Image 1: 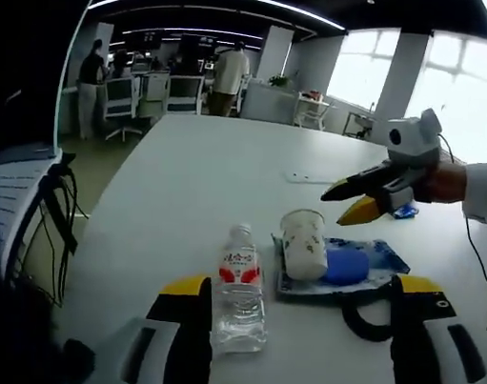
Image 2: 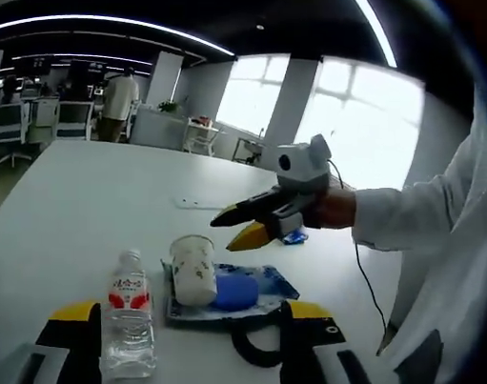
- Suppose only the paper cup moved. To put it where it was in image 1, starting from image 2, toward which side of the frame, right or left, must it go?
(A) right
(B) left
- (A)
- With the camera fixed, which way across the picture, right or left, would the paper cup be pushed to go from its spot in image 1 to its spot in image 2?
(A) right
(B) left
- (B)
